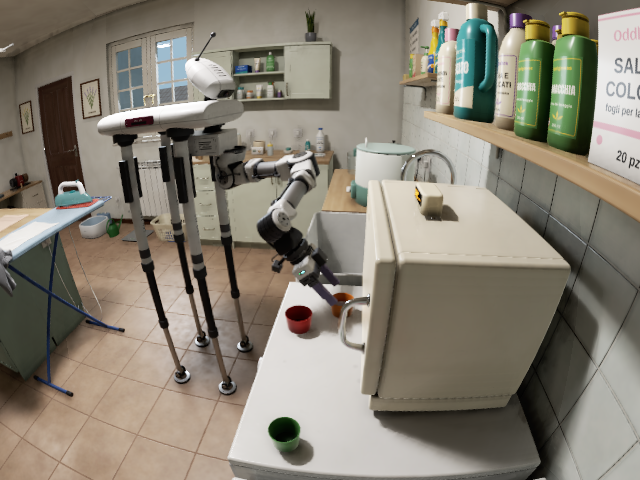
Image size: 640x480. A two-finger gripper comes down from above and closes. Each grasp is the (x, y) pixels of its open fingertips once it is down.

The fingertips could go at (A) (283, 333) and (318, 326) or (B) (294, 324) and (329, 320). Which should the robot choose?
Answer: A

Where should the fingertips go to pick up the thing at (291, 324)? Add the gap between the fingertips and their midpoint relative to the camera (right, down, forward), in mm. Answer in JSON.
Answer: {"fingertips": [[281, 329], [317, 328]], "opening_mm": 90, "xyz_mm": [-50, 217, 787]}

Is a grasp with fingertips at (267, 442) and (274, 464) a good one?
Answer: No

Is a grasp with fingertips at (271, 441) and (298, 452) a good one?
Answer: No

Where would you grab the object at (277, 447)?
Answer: [[284, 438], [292, 460]]

